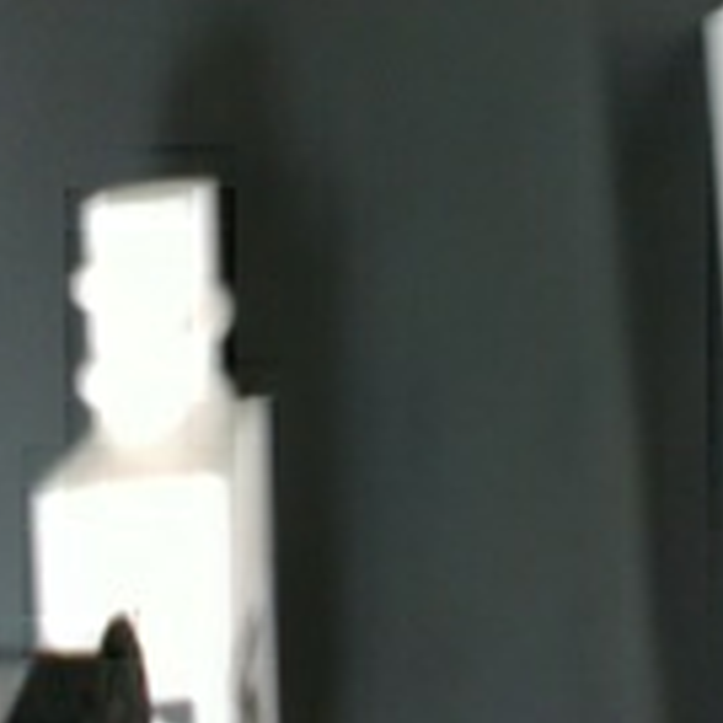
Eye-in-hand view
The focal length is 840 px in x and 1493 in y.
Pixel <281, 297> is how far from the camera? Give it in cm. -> 16.7cm
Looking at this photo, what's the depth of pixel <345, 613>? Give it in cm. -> 17.4cm
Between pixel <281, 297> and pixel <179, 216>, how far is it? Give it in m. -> 0.025m
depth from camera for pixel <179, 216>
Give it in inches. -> 5.8in
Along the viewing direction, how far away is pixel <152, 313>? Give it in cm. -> 14.8cm
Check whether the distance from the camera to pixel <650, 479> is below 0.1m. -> No
